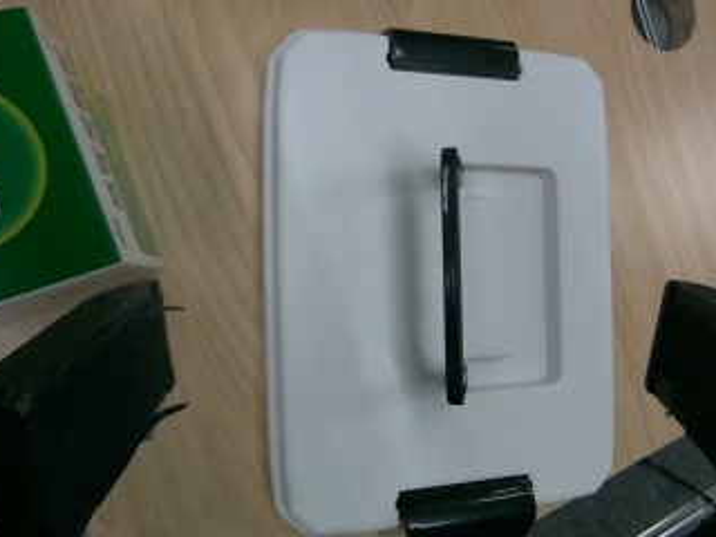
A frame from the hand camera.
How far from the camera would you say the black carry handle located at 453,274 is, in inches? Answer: It's 7.5 inches away.
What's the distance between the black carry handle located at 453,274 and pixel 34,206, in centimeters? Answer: My estimate is 14.3 centimeters.
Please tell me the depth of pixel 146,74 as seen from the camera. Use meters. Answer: It's 0.229 meters away.
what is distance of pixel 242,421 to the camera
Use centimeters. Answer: Somewhere near 23.6 centimeters.
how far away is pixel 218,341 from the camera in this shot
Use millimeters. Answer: About 234 millimeters from the camera.
